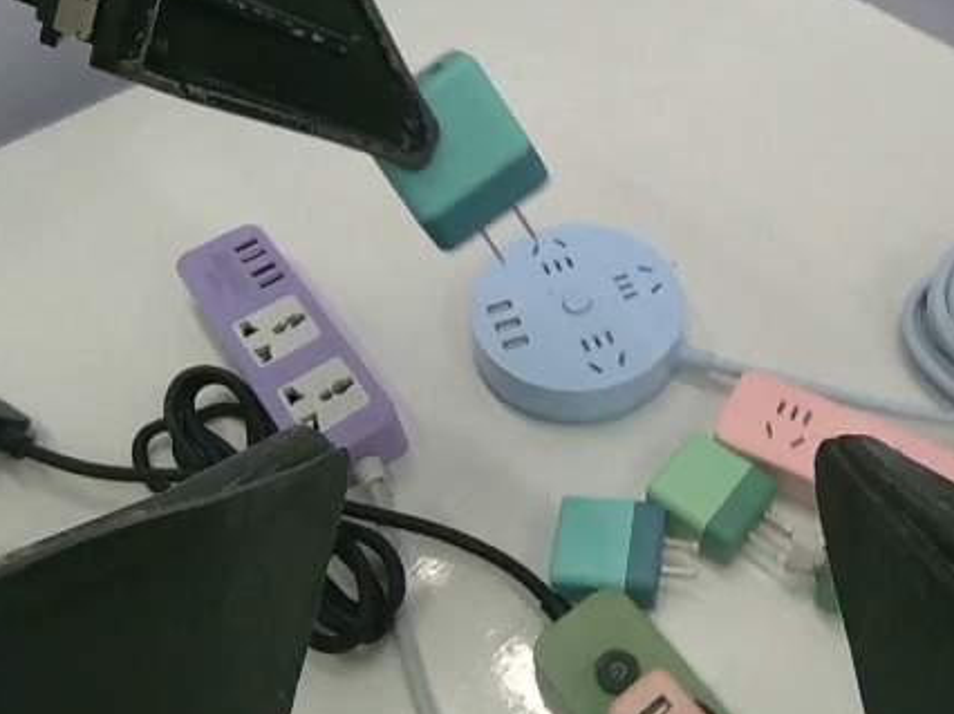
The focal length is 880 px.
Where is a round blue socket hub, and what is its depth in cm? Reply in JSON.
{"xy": [581, 309], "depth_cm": 43.7}
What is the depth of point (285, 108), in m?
0.224
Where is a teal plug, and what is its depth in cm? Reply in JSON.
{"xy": [487, 168], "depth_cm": 26.3}
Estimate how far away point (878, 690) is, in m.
0.120
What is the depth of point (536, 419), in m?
0.433
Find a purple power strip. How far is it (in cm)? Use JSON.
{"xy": [281, 339], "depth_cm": 42.7}
